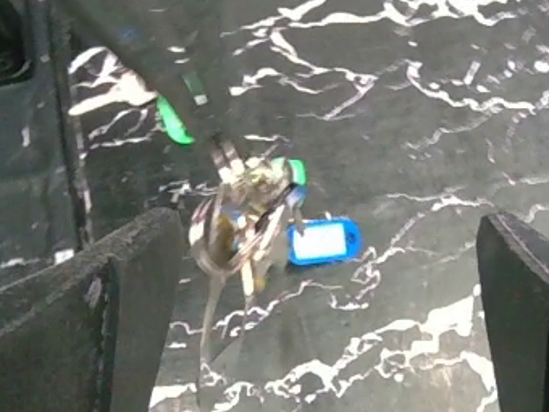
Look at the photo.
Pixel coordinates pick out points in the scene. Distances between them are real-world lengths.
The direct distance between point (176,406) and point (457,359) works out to 147 mm.
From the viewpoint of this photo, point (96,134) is 424 mm away.
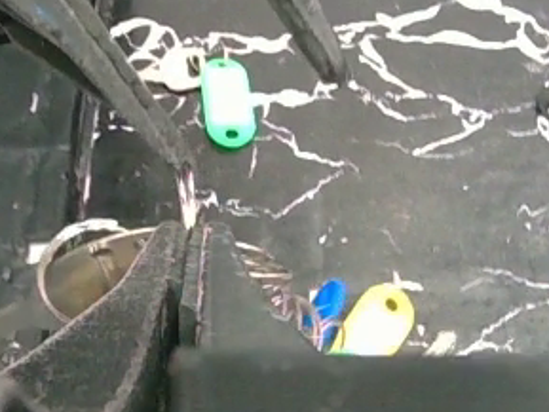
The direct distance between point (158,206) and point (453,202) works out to 124 mm.
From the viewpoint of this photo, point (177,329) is 96 mm away.
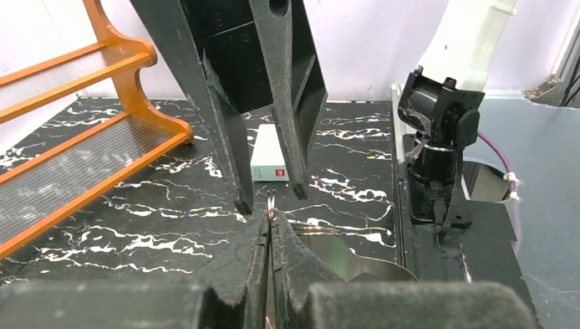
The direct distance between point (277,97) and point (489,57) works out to 347 mm.
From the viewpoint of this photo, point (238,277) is 79 mm away.
